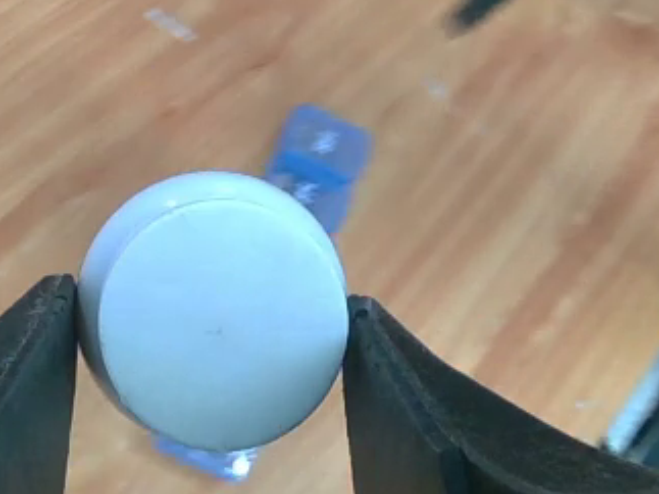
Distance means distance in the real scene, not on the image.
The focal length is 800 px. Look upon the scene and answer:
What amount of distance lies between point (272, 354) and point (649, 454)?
1.152 ft

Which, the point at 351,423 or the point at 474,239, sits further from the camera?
the point at 474,239

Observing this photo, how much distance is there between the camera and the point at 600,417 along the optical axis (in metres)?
0.415

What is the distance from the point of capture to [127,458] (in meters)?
0.331

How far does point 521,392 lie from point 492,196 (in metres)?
0.100

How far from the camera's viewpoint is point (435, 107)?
16.90 inches

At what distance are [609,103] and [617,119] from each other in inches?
0.41

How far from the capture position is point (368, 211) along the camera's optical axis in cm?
40.0

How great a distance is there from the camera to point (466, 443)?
0.082 m

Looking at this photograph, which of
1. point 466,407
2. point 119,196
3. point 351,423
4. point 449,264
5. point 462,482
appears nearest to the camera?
point 462,482

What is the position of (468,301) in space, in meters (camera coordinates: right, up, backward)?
(0.067, -0.026, -0.406)

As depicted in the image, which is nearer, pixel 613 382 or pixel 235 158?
pixel 235 158

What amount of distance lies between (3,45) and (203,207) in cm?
28.7

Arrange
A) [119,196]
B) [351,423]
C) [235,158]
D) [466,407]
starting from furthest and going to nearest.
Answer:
[235,158] → [119,196] → [351,423] → [466,407]

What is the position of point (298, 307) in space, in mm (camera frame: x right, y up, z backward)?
(-5, -9, -122)

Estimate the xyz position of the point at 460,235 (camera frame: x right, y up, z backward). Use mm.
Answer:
(65, 6, -414)

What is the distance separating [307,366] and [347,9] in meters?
0.338

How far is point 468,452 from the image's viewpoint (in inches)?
3.08

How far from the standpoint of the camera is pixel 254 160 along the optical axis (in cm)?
38.6

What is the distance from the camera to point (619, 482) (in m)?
0.070

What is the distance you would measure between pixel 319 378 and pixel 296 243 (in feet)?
0.069

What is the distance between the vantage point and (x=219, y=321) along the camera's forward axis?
0.392 ft

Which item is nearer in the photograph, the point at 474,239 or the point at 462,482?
the point at 462,482
